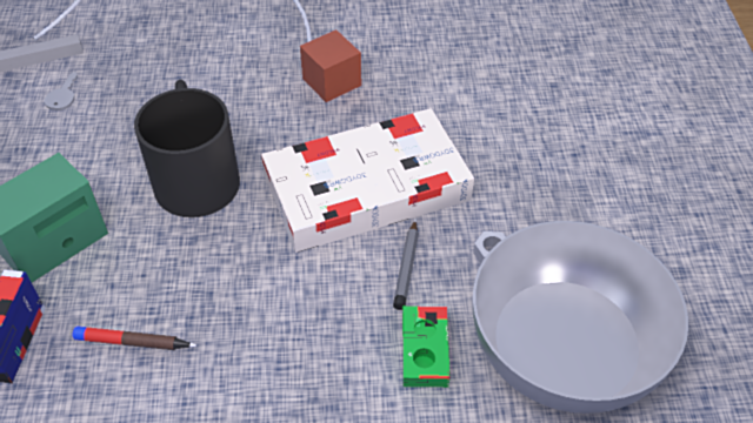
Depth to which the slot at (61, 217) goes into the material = 0.6 centimeters
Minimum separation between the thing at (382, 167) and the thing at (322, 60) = 7.0 centimeters
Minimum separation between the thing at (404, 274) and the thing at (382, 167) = 0.5 centimeters
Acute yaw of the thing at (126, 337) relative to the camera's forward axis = 84°
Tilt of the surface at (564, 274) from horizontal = 50°
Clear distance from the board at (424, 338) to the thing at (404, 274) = 0.4 centimeters
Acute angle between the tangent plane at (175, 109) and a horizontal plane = 90°
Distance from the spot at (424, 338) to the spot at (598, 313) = 13.9 centimeters
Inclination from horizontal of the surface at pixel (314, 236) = 90°
